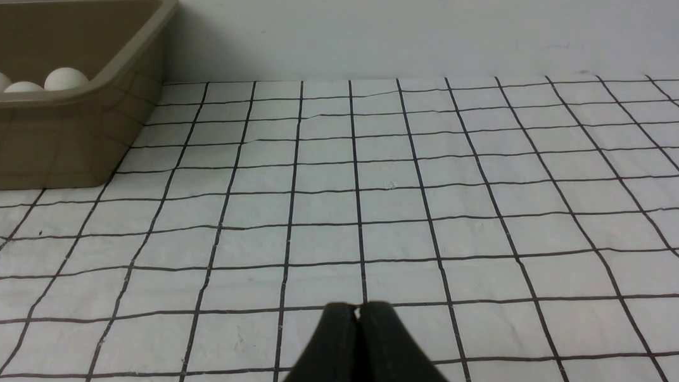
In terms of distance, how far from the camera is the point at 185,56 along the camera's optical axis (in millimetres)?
583

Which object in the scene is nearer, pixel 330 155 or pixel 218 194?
pixel 218 194

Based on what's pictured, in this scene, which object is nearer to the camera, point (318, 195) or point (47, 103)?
point (47, 103)

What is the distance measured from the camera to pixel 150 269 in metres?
0.360

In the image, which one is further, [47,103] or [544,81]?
[544,81]

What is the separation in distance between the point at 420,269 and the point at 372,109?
0.222 meters

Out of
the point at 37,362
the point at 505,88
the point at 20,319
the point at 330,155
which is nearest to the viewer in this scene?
the point at 37,362

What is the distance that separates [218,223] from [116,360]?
12.1 cm

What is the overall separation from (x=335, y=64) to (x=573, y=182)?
0.875 ft

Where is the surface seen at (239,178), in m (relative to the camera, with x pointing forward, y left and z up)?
(0.445, 0.077, 0.010)

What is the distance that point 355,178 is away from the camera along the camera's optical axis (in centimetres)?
43.8

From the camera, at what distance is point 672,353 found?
29.1 cm

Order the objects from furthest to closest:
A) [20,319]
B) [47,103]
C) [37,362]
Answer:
1. [47,103]
2. [20,319]
3. [37,362]

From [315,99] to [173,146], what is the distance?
143 millimetres

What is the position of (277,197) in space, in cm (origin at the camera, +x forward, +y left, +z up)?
(42.0, 4.5, -0.5)

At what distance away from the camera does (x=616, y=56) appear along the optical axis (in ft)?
1.852

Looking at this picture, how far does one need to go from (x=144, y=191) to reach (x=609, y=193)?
340mm

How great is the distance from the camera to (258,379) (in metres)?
0.288

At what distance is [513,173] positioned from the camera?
434mm

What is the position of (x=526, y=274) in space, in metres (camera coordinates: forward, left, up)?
(0.343, -0.111, -0.050)

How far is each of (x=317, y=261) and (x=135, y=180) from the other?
0.178 m

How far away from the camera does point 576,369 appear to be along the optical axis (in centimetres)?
28.6

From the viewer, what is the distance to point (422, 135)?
0.487m
